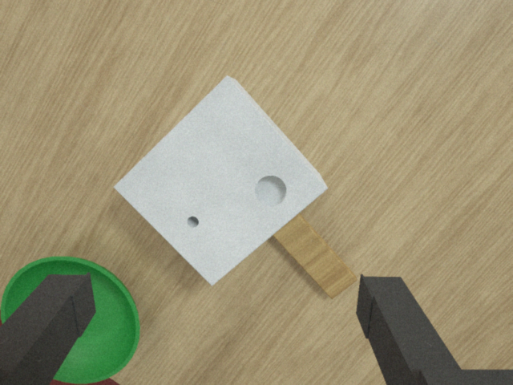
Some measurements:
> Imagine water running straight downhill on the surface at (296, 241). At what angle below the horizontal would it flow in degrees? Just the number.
0
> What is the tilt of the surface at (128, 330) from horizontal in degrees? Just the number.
49
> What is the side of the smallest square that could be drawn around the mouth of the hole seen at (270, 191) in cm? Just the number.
1.9
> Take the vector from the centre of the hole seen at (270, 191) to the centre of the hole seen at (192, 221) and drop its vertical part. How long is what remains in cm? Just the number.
5.1
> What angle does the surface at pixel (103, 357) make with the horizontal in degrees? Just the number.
51
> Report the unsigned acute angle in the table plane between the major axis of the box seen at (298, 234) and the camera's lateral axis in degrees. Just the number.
48
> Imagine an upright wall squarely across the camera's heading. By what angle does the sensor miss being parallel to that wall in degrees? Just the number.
76
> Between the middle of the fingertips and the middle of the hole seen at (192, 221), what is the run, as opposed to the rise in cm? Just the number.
3.2
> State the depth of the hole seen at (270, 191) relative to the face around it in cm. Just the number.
0.7
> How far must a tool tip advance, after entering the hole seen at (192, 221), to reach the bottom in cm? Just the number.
1.0
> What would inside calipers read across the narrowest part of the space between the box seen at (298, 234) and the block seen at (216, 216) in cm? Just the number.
0.8
